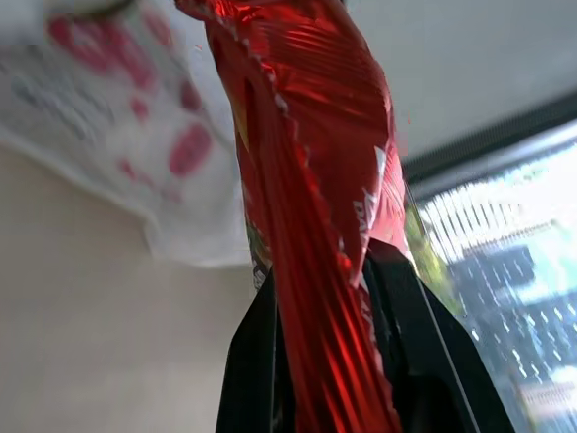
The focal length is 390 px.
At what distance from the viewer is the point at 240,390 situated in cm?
6.0

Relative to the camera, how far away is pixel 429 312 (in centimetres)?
6.3

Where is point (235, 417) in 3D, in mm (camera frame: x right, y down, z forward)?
(-8, 30, 58)

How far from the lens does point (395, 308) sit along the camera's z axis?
65 millimetres

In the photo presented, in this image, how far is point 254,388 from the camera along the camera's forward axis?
6.0 cm

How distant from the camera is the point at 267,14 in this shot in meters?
0.086

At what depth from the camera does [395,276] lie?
6.8cm

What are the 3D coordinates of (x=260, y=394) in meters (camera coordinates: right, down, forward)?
(-0.004, 0.027, 0.060)

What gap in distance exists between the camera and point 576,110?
854 mm

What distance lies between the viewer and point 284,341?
0.066 m

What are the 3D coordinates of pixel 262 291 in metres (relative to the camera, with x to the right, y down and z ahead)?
(-0.005, 0.013, 0.069)

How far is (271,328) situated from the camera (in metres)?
0.066
